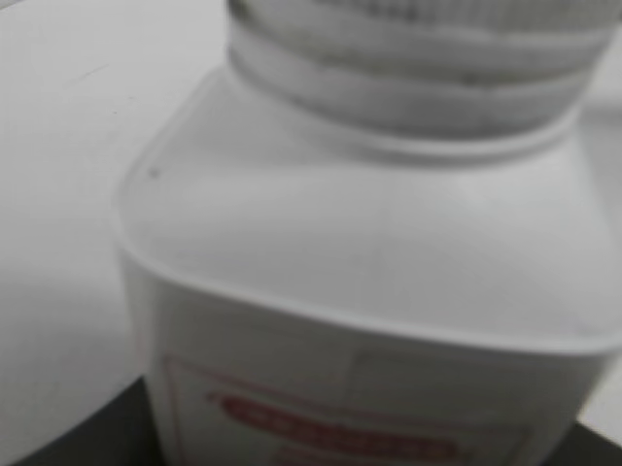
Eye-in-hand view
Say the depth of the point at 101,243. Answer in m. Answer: 0.177
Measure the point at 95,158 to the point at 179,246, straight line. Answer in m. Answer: 0.089
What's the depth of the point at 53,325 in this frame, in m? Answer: 0.148
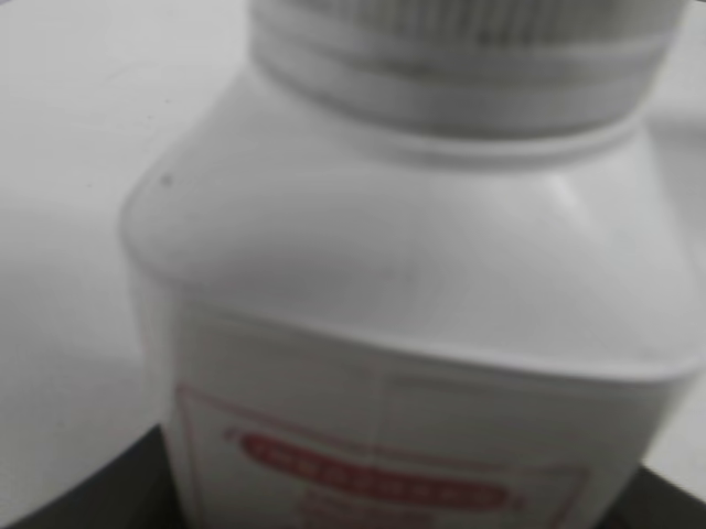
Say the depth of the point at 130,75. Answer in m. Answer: 0.288
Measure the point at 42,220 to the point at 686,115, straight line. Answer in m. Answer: 0.307
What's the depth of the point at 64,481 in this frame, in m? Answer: 0.123
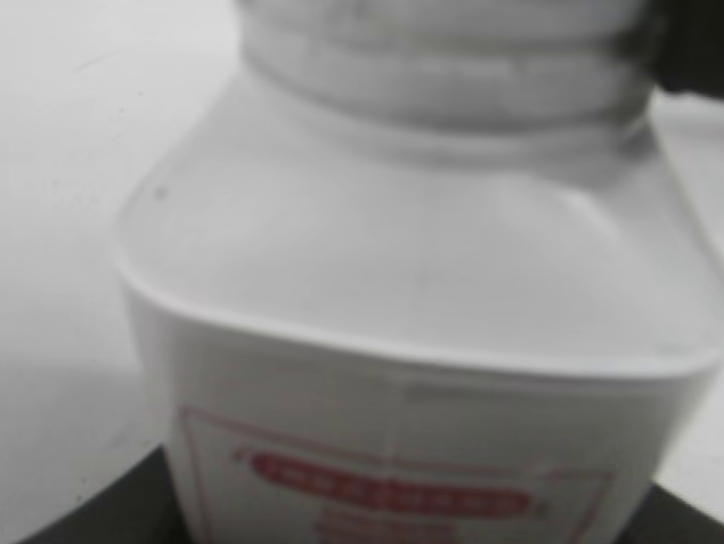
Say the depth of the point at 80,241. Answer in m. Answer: 0.181
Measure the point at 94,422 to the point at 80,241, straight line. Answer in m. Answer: 0.071
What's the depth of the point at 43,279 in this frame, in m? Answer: 0.167
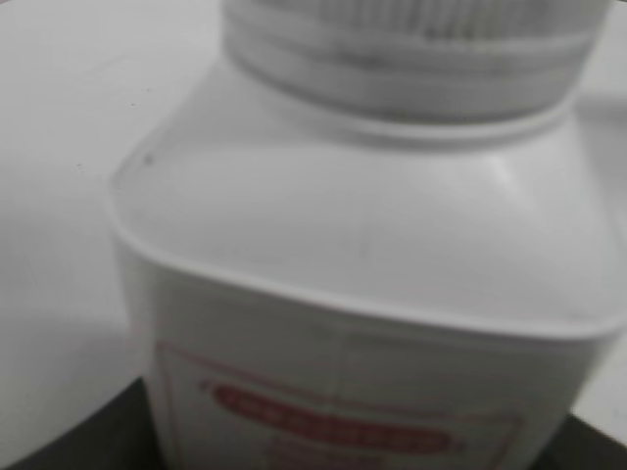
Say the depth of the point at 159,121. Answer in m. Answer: 0.243
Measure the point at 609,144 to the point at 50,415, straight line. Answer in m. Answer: 0.272
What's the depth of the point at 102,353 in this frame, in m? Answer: 0.138
